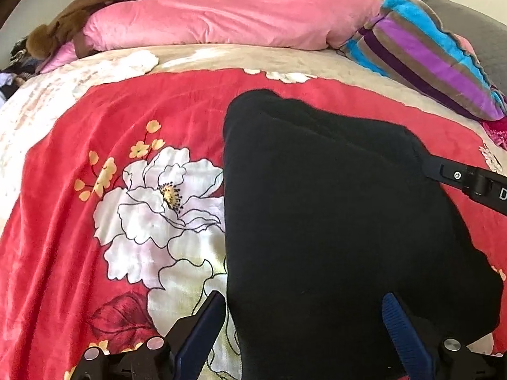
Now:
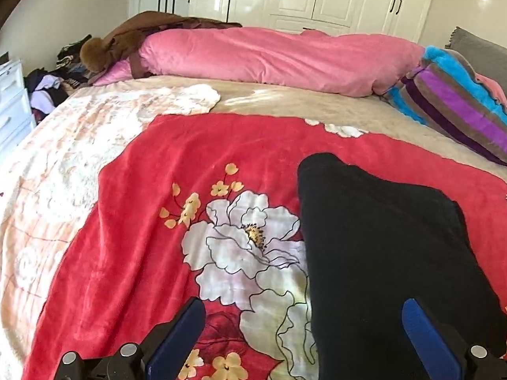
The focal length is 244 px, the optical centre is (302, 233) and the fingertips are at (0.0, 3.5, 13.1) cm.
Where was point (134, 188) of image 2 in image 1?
[54, 164]
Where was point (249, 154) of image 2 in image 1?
[175, 107]
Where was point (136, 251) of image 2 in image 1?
[49, 232]
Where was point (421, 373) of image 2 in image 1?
[396, 365]
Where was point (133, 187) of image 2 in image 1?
[53, 163]
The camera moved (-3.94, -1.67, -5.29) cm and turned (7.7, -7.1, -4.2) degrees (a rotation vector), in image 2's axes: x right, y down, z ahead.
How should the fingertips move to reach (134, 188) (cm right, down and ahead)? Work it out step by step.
Match in image 1: (54, 164)
Lens distortion: too large to triangulate
Estimated depth: about 24.6 cm
Right of the camera: about -20.9 cm
Down from the camera: about -5.6 cm
Offset = (right, down, depth) - fingertips = (-20.9, -5.6, 24.6) - (0.0, 3.5, 13.1) = (-20.9, -9.1, 11.5) cm
Between the fingers? no
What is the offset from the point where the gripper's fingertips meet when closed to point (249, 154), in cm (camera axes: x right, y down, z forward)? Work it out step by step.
Match in image 1: (175, 107)
Lens distortion: too large to triangulate
Estimated depth: about 33.0 cm
Right of the camera: about -7.6 cm
Down from the camera: about -11.3 cm
Offset = (right, down, depth) - fingertips = (-7.6, -11.3, 33.0) - (0.0, 3.5, 13.1) = (-7.6, -14.8, 19.9) cm
Between the fingers? no
